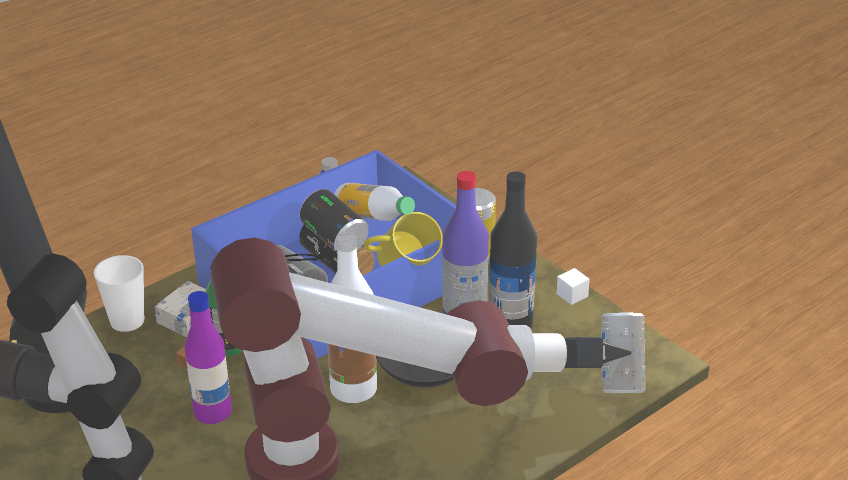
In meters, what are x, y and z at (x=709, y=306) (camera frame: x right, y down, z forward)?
(0.735, 0.171, 3.615)

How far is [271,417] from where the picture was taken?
78.50 inches

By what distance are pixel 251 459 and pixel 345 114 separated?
240.6cm

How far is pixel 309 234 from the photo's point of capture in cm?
250.8

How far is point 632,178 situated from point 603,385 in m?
2.003

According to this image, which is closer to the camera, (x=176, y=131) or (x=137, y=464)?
(x=137, y=464)

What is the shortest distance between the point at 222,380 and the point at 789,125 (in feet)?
8.686

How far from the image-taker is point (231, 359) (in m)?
2.329

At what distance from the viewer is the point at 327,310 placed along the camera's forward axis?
6.372 ft

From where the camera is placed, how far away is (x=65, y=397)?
1.897 meters

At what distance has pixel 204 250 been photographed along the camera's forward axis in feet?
7.916

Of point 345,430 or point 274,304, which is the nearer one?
point 274,304

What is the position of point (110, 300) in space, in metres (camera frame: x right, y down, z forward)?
(-0.522, 0.101, 2.340)

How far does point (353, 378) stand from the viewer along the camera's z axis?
2211 mm

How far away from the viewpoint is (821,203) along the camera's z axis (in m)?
3.983

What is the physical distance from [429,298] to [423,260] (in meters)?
0.106

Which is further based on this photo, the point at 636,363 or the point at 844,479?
the point at 844,479
